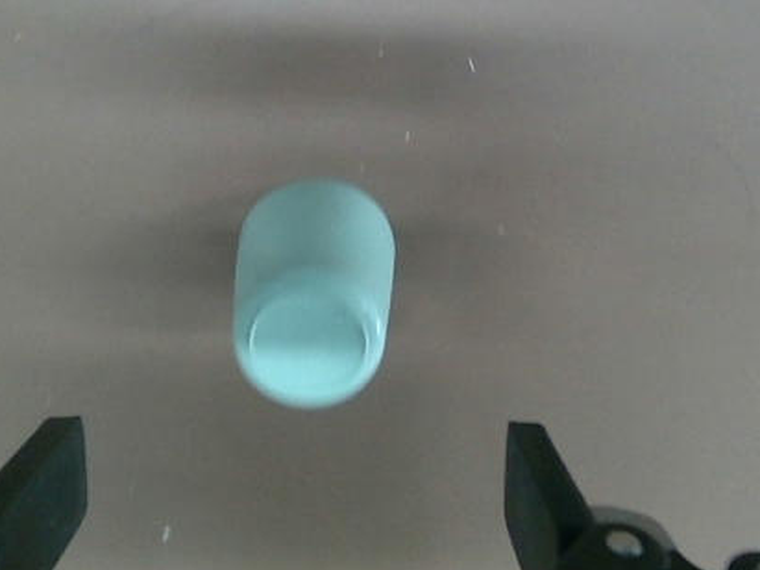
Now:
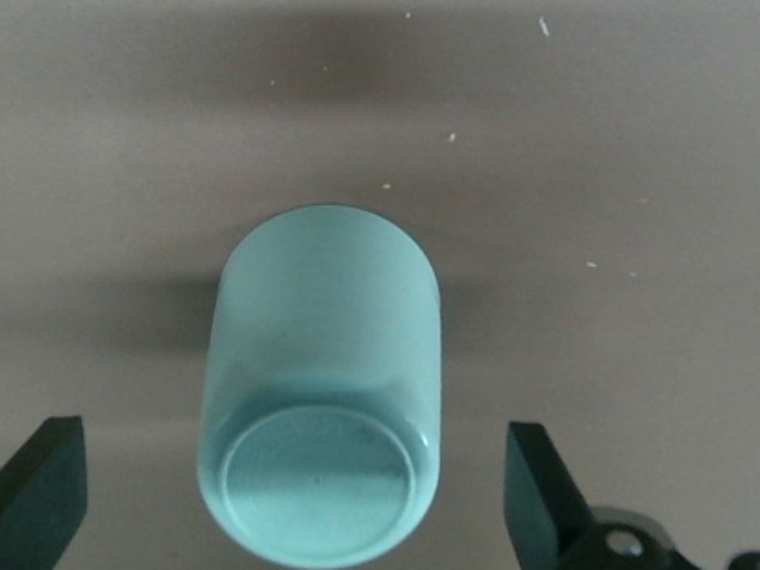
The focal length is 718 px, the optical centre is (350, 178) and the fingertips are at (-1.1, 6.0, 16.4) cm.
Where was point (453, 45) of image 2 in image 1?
[432, 69]
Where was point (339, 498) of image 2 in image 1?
[322, 352]
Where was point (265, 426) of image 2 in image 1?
[278, 307]
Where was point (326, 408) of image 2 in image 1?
[316, 294]
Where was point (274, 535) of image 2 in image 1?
[280, 377]
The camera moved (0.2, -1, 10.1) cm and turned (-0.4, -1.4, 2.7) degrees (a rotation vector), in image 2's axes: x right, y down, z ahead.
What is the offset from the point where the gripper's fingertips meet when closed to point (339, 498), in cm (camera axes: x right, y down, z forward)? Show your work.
In image 1: (322, 352)
Lens distortion: small
Without the rotation = (322, 352) rotated by (0.4, 1.4, -2.7) degrees = (348, 347)
Parallax in y = 347 - 498 = -151 px
Pixels from centre = 347 - 178 = 169 px
Depth = (focal length · move down - pixels from centre · move ahead) / parallax = (718 · (-1) - 169 · 10.1) / (-151) = (-718 - 1706.9) / (-151) = -2424.9 / (-151) = 16.1 cm
Right of the camera = (x - centre x) · depth / focal length = (339 - 350) · 16.1 / 718 = -0.2 cm
Down from the camera = (y - centre y) · depth / focal length = (498 - 178) · 16.1 / 718 = 7.2 cm
From the fingertips = (right, down, depth) - fingertips = (-0.2, 7.2, 16.1) - (-1.1, 6.0, 16.4) = (0.9, 1.2, -0.3) cm
Between the fingers? maybe
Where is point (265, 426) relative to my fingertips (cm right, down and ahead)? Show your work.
In image 1: (278, 307)
Lens distortion: small
Without the rotation = (278, 307) rotated by (0.4, 1.4, -2.7) degrees = (302, 304)
Parallax in y = 304 - 426 = -122 px
Pixels from centre = 304 - 178 = 126 px
Depth = (focal length · move down - pixels from centre · move ahead) / parallax = (718 · (-1) - 126 · 10.1) / (-122) = (-718 - 1272.6) / (-122) = -1990.6 / (-122) = 16.3 cm
Right of the camera = (x - centre x) · depth / focal length = (265 - 350) · 16.3 / 718 = -1.9 cm
Down from the camera = (y - centre y) · depth / focal length = (426 - 178) · 16.3 / 718 = 5.6 cm
From the fingertips = (right, down, depth) - fingertips = (-1.9, 5.6, 16.3) - (-1.1, 6.0, 16.4) = (-0.8, -0.4, -0.1) cm
Between the fingers? yes
